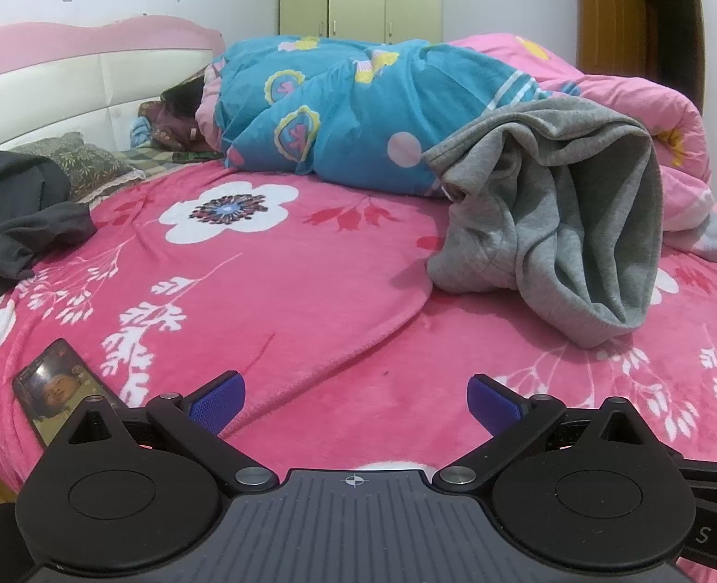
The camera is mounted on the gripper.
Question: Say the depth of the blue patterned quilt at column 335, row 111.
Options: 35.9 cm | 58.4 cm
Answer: 58.4 cm

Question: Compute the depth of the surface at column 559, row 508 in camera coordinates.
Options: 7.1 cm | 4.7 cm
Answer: 4.7 cm

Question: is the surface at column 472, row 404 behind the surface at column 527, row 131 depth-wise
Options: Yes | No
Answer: No

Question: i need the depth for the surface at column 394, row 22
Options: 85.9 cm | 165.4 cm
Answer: 165.4 cm

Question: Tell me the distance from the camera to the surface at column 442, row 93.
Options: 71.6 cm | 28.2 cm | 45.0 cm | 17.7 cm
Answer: 45.0 cm

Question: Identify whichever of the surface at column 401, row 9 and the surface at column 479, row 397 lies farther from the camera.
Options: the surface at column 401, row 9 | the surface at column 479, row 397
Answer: the surface at column 401, row 9

